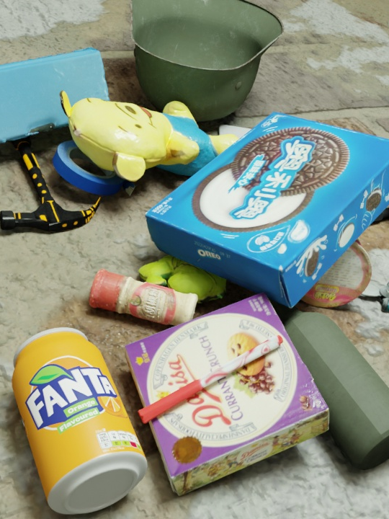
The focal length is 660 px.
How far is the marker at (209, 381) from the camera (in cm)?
57.8
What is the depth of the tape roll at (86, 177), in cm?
83.2
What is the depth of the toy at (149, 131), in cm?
85.2
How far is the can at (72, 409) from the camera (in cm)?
54.7
